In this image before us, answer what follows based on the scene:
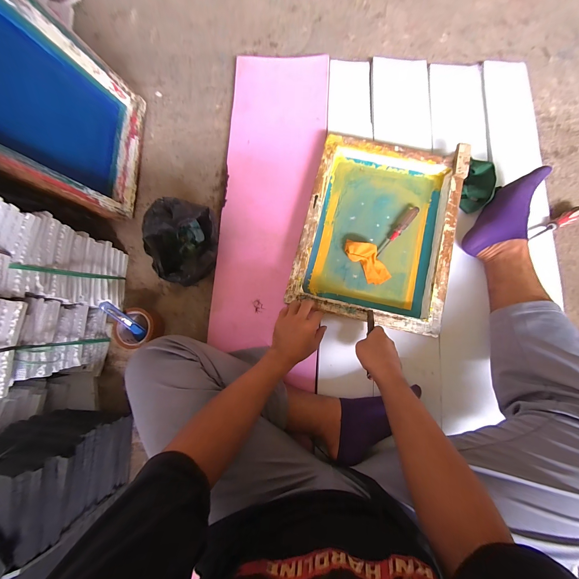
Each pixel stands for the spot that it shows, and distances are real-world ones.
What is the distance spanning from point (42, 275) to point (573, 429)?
36.32 inches

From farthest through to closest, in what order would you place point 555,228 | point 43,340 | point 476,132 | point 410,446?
point 476,132, point 555,228, point 43,340, point 410,446

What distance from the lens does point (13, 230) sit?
418 mm

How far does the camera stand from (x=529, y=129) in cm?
65.2

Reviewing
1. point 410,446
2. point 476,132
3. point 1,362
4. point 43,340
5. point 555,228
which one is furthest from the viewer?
point 476,132

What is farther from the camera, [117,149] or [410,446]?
[117,149]

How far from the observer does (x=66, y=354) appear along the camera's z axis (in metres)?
0.511

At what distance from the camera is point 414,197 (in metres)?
0.643

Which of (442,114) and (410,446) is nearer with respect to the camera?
(410,446)

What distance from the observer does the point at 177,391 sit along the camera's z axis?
443 mm

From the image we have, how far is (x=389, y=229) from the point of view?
2.065ft

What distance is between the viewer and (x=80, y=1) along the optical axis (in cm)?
72.5

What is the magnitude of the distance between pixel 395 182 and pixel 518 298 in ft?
1.273

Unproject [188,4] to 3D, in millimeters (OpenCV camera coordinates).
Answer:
(-306, -867, 746)

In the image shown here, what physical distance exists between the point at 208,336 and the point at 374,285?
42.9 cm

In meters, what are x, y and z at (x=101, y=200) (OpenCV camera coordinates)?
(-0.448, -0.211, 0.584)

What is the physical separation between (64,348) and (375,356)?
0.625 meters

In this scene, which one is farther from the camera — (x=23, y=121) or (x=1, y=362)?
(x=23, y=121)

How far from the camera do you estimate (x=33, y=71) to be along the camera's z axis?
0.515 metres

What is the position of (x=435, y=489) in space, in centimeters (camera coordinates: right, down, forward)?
(18.8, 25.8, 31.6)

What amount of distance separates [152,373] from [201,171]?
0.545m

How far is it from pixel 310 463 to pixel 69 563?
1.141 feet

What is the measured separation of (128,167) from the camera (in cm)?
65.2
